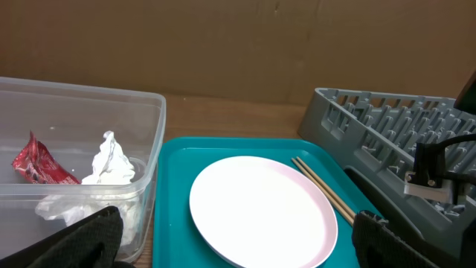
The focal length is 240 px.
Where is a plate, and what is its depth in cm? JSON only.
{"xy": [263, 216], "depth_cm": 30.9}
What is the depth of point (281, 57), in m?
0.60
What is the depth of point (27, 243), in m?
0.22
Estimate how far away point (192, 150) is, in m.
0.41
